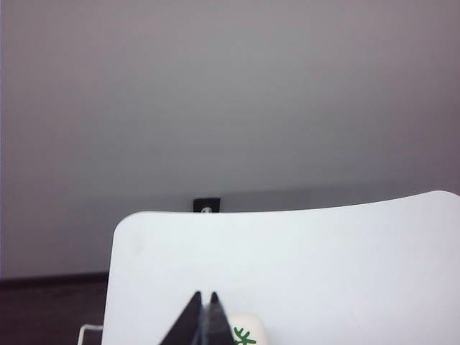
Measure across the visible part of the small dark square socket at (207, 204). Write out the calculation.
True size: about 8.9 cm
Opposite edges: (192, 204), (220, 204)
Apparent size = 220 - 192 = 28 px
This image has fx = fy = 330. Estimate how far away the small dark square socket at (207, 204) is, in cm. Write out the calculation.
Depth = focal length * true size / apparent size = 330 * 8.9 / 28 = 104.9 cm
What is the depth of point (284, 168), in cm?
102.3
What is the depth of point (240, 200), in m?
1.08
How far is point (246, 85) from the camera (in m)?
0.82
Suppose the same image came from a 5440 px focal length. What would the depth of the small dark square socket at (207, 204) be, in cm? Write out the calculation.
Depth = focal length * true size / apparent size = 5440 * 8.9 / 28 = 1729.1 cm
